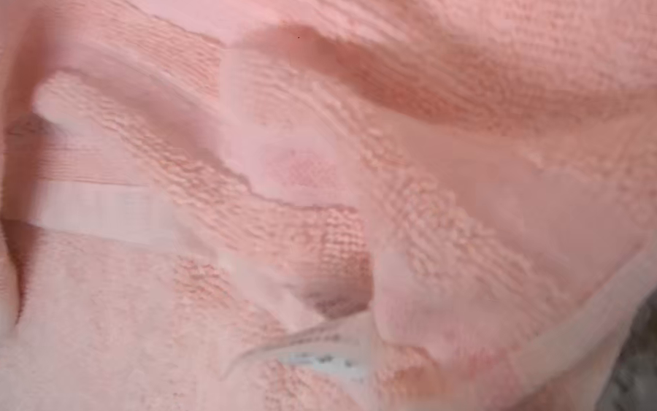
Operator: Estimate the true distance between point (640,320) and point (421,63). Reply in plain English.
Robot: About 0.06 metres.
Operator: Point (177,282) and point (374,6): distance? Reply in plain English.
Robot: About 0.09 metres, straight-line.
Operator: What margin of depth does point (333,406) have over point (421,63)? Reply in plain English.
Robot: By about 0.03 metres.
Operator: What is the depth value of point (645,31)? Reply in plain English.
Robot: The depth is 0.08 metres.
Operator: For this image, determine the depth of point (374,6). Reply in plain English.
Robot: Roughly 0.10 metres from the viewpoint.
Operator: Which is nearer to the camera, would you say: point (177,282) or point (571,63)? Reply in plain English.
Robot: The nearer one is point (571,63).
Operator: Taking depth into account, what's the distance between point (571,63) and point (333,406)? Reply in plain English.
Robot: I'd say 0.09 metres.
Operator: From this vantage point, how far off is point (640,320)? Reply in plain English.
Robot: About 0.09 metres from the camera.
